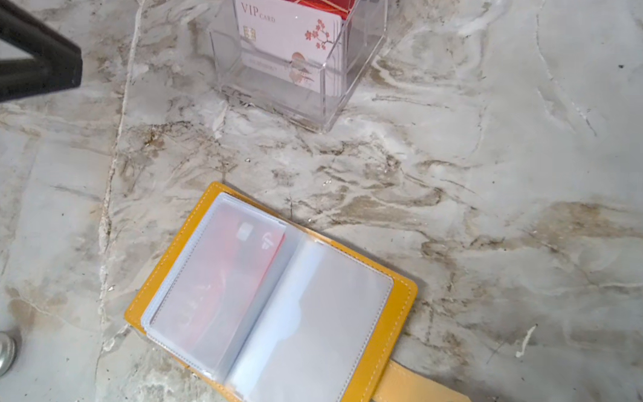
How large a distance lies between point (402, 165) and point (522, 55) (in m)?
0.11

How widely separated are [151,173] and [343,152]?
0.493 ft

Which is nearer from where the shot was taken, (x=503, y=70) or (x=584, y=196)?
(x=584, y=196)

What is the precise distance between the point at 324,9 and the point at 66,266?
25.2cm

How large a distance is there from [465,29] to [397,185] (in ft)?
0.43

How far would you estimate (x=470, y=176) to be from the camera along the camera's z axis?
25.8 cm

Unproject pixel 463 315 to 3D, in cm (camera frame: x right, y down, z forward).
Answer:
(7.8, 5.9, 22.5)

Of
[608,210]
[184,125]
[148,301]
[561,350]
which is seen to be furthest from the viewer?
[184,125]

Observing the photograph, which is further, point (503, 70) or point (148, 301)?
point (503, 70)

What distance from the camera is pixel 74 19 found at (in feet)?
1.37

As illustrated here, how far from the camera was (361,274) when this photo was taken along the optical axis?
0.772 ft

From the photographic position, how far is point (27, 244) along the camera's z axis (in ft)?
1.01

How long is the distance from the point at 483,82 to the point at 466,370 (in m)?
0.18

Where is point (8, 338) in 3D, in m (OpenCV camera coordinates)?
(-0.212, 0.087, 0.270)

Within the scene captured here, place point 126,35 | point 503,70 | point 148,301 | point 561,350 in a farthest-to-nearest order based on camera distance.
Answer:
point 126,35, point 503,70, point 148,301, point 561,350

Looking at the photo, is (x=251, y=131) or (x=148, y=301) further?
(x=251, y=131)

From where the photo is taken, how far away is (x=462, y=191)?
0.835ft

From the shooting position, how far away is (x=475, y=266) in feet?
0.77

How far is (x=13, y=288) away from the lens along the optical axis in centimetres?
29.5

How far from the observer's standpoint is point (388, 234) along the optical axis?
25.3 cm

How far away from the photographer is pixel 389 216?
0.26 metres

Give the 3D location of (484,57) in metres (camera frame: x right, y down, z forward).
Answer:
(0.116, -0.095, 0.292)

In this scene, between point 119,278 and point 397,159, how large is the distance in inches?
8.10
